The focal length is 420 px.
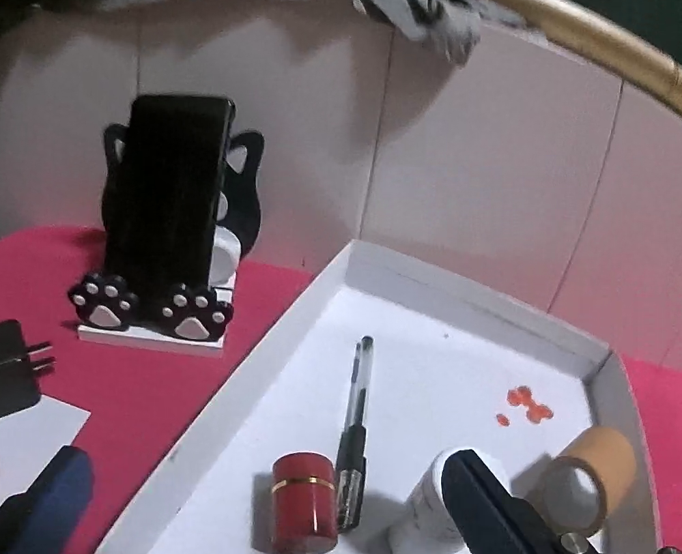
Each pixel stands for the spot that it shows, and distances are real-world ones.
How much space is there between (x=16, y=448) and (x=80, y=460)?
0.424 feet

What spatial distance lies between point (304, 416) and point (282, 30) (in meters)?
0.269

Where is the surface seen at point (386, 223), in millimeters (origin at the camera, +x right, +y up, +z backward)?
(37, 44, -344)

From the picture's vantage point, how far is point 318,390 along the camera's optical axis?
248mm

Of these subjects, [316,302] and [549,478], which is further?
[316,302]

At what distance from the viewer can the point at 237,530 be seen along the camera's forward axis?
0.159 meters

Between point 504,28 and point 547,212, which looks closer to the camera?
point 504,28

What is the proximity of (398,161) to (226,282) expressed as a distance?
16.2 cm

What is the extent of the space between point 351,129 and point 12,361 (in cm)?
27.6

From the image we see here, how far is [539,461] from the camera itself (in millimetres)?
233

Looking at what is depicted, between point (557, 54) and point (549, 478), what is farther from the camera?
point (557, 54)

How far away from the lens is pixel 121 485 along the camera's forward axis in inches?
6.37

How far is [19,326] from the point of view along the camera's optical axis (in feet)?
0.609

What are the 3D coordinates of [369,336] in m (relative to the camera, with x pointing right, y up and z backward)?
(0.020, -0.041, -0.292)

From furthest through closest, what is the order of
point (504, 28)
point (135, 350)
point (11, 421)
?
point (504, 28) → point (135, 350) → point (11, 421)

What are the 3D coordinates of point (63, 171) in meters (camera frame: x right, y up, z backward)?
(-0.251, 0.109, -0.323)

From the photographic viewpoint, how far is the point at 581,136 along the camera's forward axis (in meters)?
0.296

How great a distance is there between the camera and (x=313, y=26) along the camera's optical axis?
0.273 m

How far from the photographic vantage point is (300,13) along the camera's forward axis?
26.8 cm

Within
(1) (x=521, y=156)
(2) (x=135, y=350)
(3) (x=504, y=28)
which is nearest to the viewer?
(2) (x=135, y=350)

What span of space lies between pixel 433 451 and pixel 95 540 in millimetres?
185

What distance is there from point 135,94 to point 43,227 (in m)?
0.174

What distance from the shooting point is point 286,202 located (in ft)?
1.110
